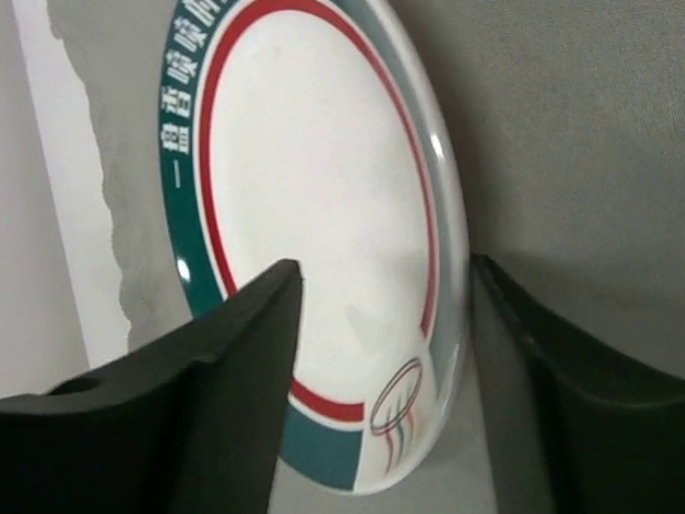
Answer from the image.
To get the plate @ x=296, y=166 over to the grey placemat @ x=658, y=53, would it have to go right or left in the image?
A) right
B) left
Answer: A
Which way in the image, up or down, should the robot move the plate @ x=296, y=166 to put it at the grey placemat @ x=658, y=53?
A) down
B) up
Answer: B
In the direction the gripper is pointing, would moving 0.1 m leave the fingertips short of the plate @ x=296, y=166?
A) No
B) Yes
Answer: A
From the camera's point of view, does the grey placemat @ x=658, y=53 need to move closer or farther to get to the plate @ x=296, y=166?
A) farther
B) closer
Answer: A
